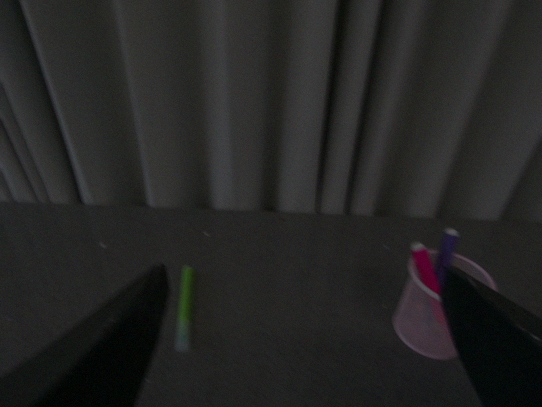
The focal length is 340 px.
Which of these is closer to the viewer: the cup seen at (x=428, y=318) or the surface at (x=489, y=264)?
The cup seen at (x=428, y=318)
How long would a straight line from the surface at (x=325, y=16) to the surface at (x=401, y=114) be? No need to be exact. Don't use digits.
Twenty-one centimetres
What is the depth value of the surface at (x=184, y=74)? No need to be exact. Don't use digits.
Fifty-five centimetres
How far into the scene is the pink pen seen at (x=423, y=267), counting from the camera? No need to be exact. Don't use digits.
Thirty-six centimetres
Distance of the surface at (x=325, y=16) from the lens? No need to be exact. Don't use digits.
Forty-eight centimetres
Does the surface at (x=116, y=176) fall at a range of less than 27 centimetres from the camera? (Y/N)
N
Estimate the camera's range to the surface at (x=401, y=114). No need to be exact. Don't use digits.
Fifty-eight centimetres
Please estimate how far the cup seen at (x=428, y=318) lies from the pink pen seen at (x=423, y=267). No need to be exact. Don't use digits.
Six centimetres
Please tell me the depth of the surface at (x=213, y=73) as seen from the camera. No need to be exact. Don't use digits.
Fifty-four centimetres
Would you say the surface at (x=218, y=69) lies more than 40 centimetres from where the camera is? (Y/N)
Y
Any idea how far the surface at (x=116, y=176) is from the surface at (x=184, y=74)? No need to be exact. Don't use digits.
Twenty-five centimetres
